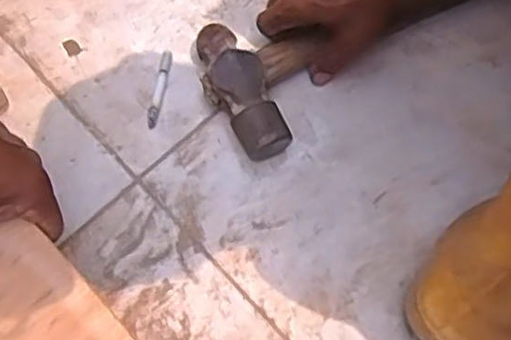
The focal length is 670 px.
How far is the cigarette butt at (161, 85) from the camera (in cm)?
56.6
